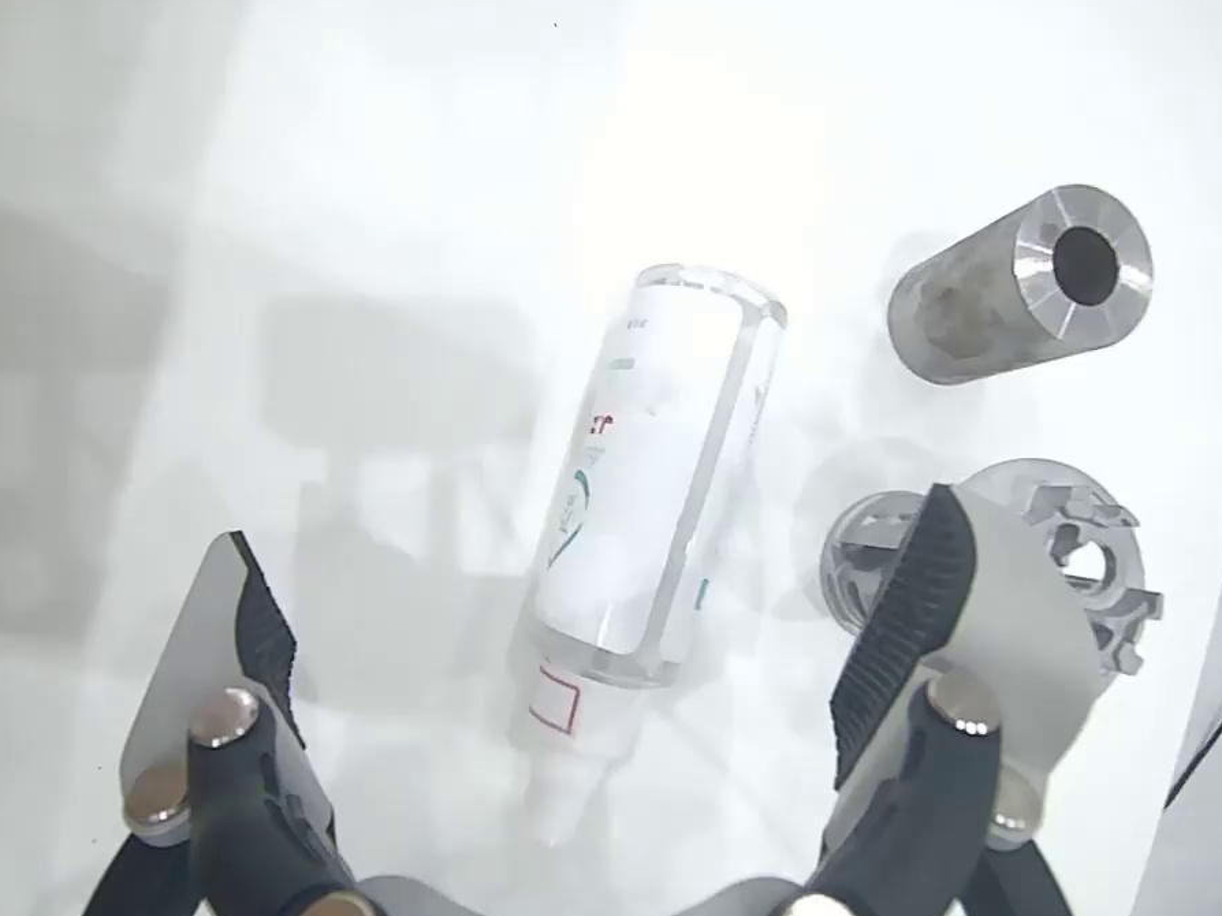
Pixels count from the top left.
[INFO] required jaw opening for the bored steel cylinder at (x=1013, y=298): 3.5 centimetres
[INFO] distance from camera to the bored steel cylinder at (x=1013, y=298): 14.5 centimetres
